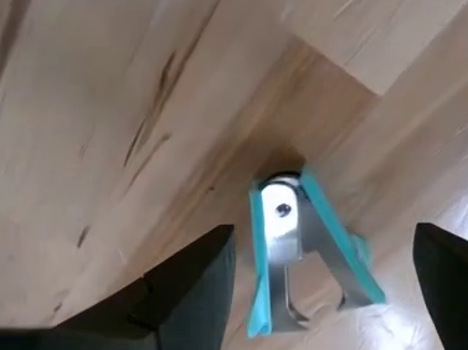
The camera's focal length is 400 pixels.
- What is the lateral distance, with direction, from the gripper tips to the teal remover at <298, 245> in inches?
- Left 0.3 inches.
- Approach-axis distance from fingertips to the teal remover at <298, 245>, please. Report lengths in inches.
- 0.5 inches.
